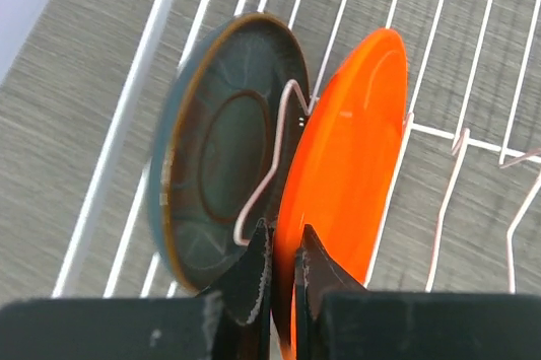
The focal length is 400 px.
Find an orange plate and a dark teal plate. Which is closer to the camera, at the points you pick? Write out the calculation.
Orange plate: pixel (344, 160), depth ≈ 19.0 cm
Dark teal plate: pixel (216, 130), depth ≈ 17.0 cm
Comparison: 17.0 < 19.0
Closer to the camera: dark teal plate
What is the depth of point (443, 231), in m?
0.26
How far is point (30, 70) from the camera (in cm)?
28.1
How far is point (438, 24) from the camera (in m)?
0.27
